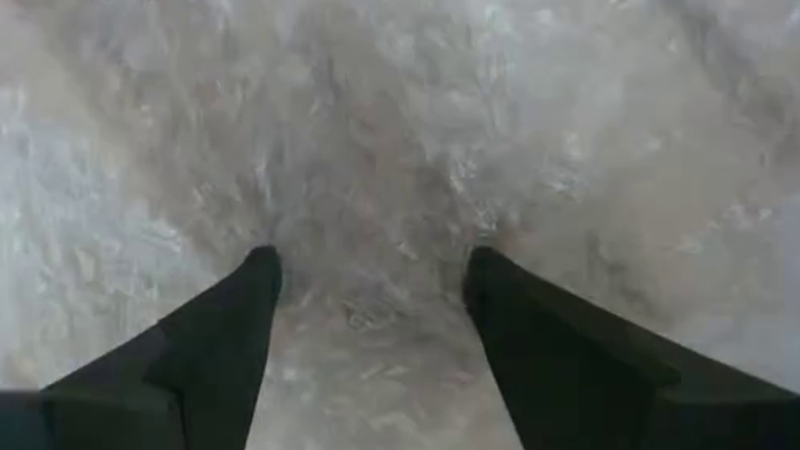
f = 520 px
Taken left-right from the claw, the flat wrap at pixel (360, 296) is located 0.3 centimetres to the left.
